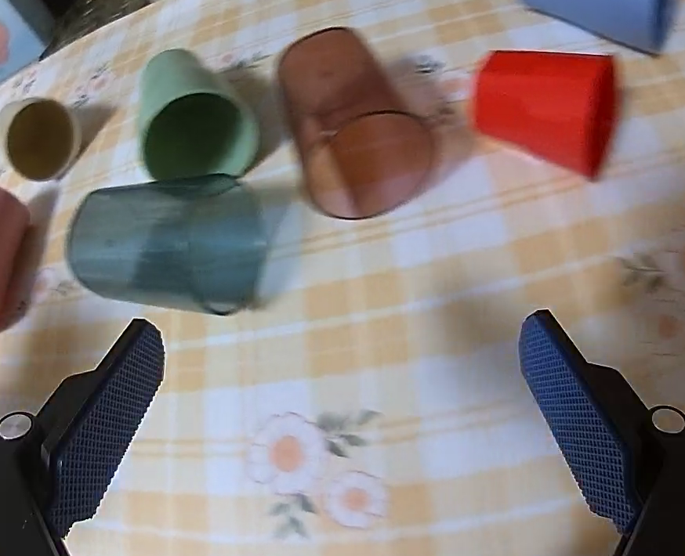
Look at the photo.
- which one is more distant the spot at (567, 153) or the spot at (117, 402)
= spot at (567, 153)
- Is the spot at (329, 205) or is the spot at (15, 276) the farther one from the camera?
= spot at (15, 276)
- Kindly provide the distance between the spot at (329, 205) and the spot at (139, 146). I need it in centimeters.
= 11.3
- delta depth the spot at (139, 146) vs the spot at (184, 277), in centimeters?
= 4.0
